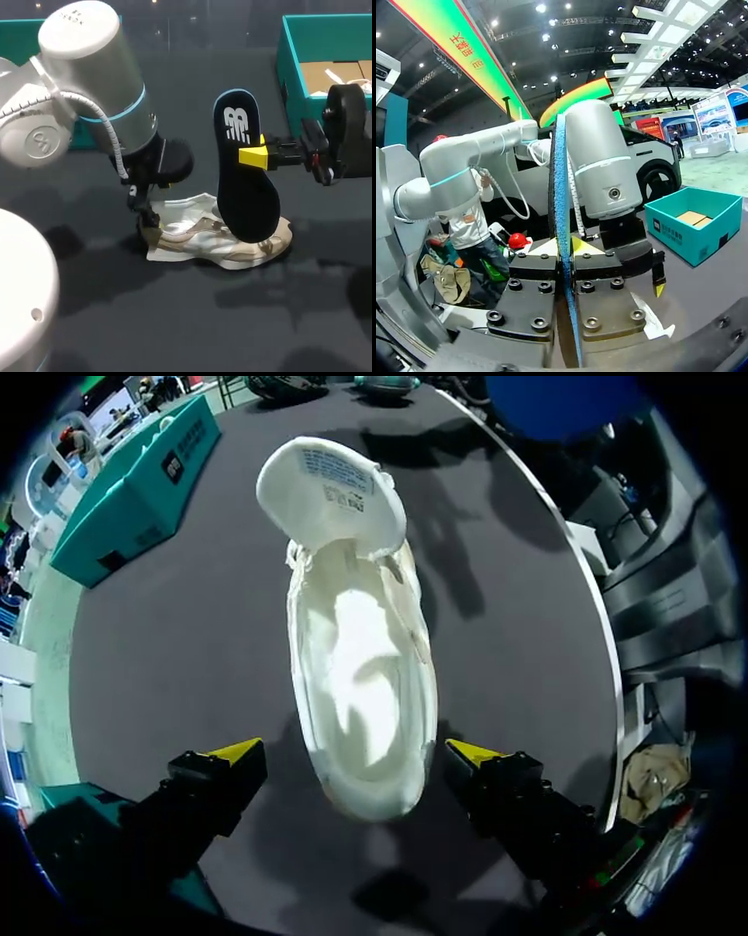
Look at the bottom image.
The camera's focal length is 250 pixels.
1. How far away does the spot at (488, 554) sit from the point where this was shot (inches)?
About 9.9 inches.
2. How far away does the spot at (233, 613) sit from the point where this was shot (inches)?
About 9.2 inches.
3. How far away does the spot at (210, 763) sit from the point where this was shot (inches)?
About 2.4 inches.
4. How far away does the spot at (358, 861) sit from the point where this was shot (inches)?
About 7.3 inches.
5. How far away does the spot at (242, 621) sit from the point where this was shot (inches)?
About 9.1 inches.
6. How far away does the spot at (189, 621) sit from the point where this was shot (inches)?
About 9.2 inches.
